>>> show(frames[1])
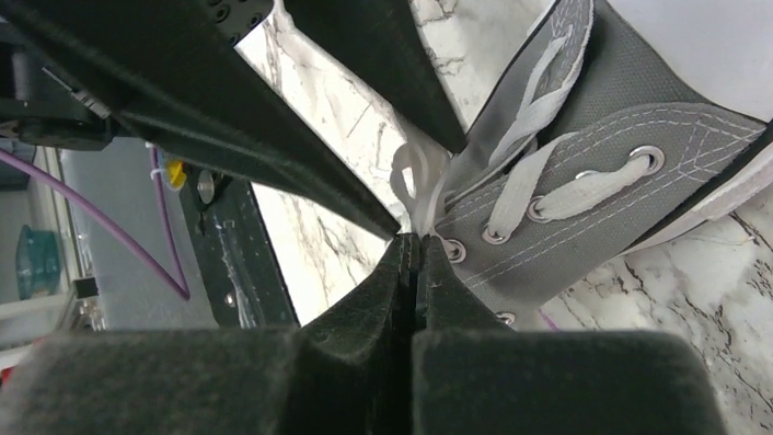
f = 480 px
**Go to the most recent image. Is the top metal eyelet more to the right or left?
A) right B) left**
A

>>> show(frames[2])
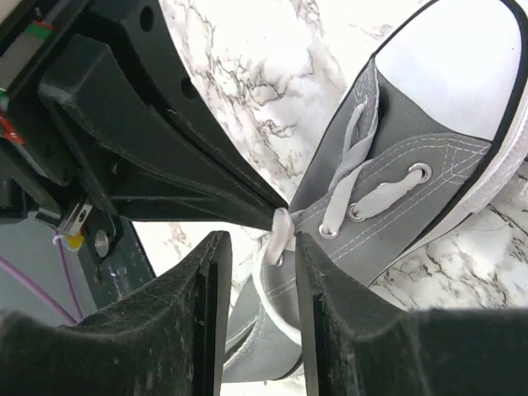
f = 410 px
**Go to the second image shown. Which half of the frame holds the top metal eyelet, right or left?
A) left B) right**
B

